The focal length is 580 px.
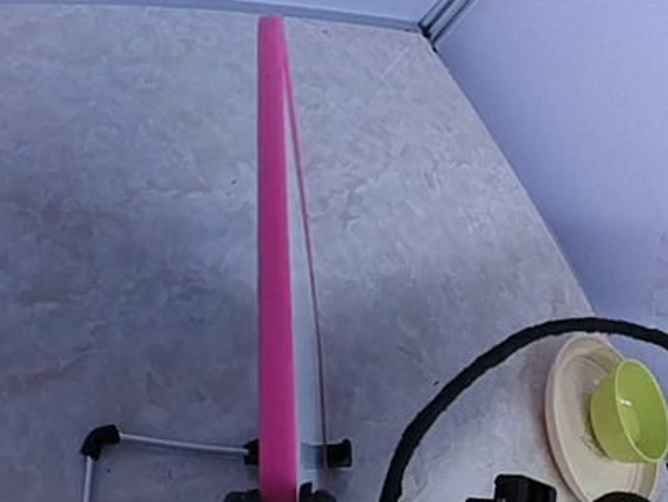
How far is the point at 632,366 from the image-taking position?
0.560 meters

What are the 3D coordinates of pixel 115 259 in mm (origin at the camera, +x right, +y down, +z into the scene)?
(-143, 6, 365)

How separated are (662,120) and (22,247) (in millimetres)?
697

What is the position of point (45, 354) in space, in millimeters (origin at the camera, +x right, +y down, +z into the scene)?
(-167, 62, 307)

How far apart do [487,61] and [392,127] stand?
0.938 feet

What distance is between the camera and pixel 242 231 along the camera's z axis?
0.437 metres

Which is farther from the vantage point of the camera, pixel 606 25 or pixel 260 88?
pixel 606 25

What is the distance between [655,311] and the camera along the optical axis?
68.4 centimetres

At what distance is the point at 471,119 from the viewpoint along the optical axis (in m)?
0.730

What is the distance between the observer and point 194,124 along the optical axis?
46.3 centimetres

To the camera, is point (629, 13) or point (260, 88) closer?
point (260, 88)

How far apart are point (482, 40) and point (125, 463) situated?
741mm

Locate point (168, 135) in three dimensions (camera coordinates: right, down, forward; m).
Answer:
(-0.130, -0.091, 0.442)

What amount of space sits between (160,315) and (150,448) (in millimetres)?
89

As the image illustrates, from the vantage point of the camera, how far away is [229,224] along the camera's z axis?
0.432 m

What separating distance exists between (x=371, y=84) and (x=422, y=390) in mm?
352

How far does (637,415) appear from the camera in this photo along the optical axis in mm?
572

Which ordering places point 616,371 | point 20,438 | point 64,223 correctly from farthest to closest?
point 616,371 → point 64,223 → point 20,438

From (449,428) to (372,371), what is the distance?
0.086 metres

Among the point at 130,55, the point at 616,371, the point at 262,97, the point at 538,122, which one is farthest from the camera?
the point at 538,122

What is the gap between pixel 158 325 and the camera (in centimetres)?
36.0

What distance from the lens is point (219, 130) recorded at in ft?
1.559
